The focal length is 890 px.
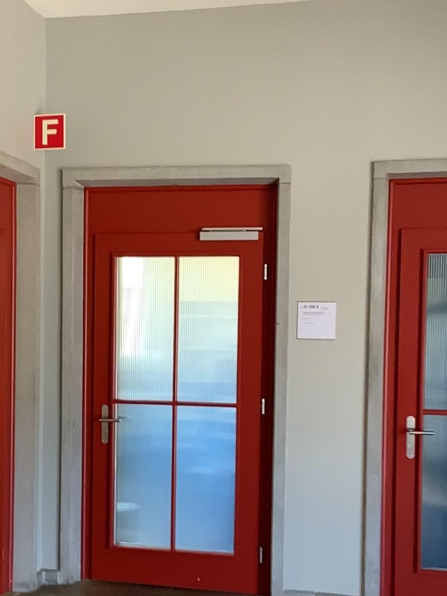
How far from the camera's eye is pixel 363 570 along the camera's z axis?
4.89m

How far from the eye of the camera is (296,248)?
198 inches

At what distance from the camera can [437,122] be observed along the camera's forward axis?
4967mm

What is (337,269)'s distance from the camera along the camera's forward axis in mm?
5003

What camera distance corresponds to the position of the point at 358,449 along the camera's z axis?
494cm
